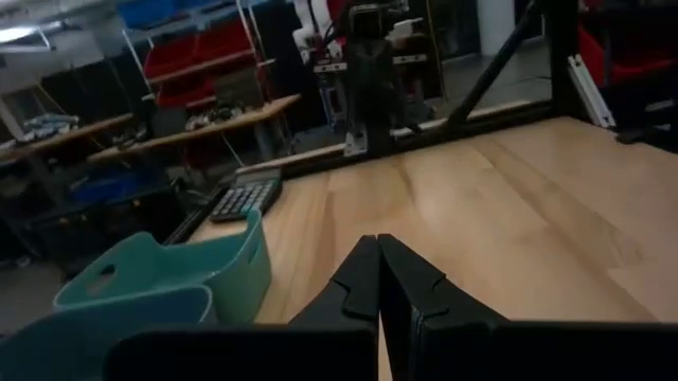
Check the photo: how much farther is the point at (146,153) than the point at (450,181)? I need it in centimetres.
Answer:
243.8 cm
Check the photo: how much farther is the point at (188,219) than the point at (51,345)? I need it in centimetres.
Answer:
32.1 cm
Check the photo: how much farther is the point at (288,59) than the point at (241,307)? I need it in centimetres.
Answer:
312.1 cm
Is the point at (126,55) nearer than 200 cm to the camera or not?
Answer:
no
